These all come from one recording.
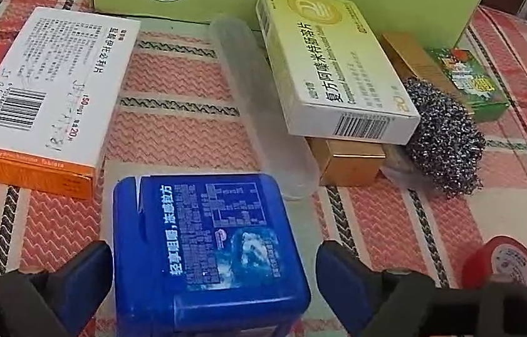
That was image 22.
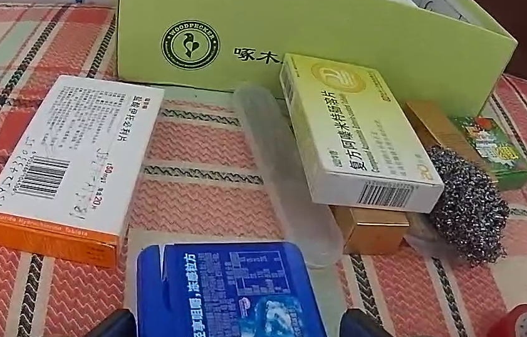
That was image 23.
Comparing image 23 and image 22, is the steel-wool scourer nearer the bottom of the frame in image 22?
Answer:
No
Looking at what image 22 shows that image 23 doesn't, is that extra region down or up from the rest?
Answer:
Down
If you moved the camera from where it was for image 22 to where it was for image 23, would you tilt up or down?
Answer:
Up
